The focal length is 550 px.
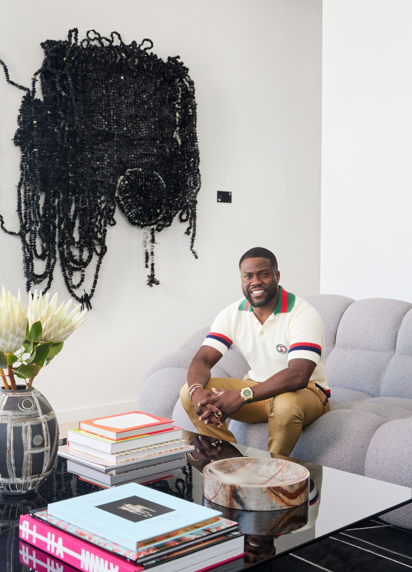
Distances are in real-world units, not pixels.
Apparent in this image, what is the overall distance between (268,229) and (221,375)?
1885 millimetres

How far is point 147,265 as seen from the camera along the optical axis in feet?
11.5

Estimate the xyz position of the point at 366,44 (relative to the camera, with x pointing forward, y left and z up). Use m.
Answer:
(3.15, -0.92, 1.39)

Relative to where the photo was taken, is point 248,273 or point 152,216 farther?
point 152,216

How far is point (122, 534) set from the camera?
81 centimetres

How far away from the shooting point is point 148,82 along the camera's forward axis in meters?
3.37

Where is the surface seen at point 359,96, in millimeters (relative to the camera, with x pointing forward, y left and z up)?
(3191, -896, 1107)

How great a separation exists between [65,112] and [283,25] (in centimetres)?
192

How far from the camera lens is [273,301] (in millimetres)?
2076

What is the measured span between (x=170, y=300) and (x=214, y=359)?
1.53 meters

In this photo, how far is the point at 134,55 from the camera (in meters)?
3.31

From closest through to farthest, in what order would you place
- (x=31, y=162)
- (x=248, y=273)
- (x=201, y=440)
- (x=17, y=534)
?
1. (x=17, y=534)
2. (x=201, y=440)
3. (x=248, y=273)
4. (x=31, y=162)

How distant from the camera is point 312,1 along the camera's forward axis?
4148 mm

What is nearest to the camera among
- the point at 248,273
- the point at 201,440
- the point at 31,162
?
the point at 201,440

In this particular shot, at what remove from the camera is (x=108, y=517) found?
2.89ft

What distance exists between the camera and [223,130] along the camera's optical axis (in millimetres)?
3801

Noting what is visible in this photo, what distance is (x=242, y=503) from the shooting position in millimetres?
1054

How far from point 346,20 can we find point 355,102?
496 millimetres

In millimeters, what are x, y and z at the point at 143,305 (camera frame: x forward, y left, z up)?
(3525, 404, -125)

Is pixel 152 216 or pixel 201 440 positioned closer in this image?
pixel 201 440

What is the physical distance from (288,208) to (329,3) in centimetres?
140

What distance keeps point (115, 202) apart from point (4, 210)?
2.13ft
